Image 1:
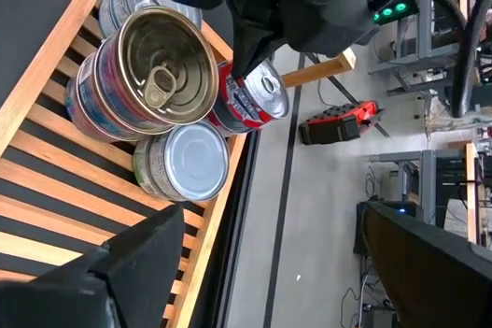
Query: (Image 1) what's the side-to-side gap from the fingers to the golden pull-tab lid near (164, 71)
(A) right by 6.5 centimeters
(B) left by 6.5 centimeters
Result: (B) left by 6.5 centimeters
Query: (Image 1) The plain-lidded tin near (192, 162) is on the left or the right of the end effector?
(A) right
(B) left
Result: (B) left
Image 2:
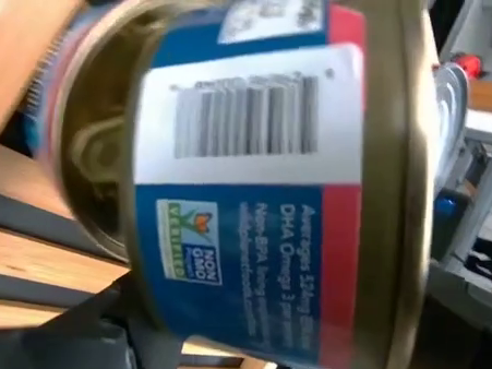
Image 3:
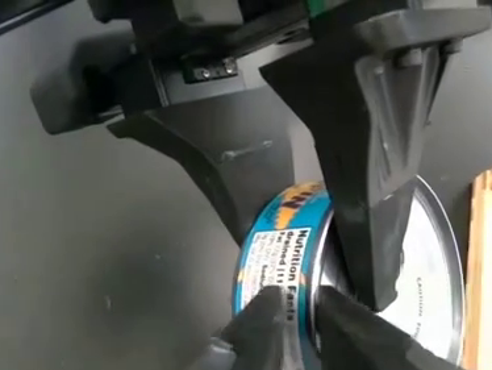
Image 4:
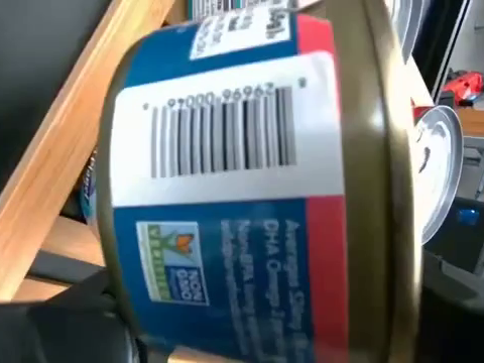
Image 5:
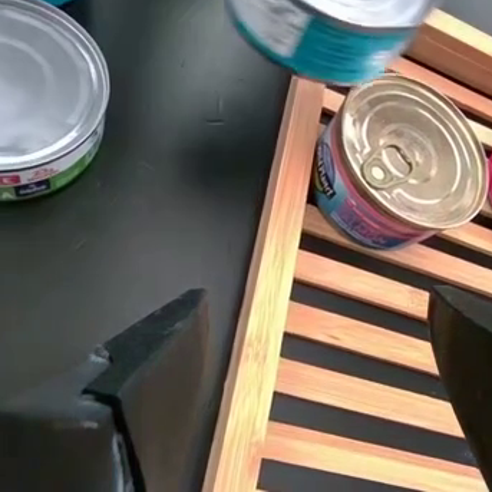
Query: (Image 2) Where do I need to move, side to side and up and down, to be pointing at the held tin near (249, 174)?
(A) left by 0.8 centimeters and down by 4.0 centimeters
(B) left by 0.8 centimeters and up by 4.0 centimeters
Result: (B) left by 0.8 centimeters and up by 4.0 centimeters
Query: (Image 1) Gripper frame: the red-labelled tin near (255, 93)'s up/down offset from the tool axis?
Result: up by 1.5 centimeters
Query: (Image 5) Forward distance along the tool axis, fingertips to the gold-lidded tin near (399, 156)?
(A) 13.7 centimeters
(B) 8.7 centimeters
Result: (A) 13.7 centimeters
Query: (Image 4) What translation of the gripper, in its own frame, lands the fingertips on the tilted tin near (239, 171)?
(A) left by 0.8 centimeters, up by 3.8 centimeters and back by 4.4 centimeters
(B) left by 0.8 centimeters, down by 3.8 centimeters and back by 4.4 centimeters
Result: (A) left by 0.8 centimeters, up by 3.8 centimeters and back by 4.4 centimeters
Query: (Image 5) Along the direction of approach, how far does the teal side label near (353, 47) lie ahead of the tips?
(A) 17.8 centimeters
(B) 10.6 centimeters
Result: (B) 10.6 centimeters
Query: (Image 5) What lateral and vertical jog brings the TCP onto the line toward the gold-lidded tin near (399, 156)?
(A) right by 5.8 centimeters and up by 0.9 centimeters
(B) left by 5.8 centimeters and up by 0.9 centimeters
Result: (A) right by 5.8 centimeters and up by 0.9 centimeters
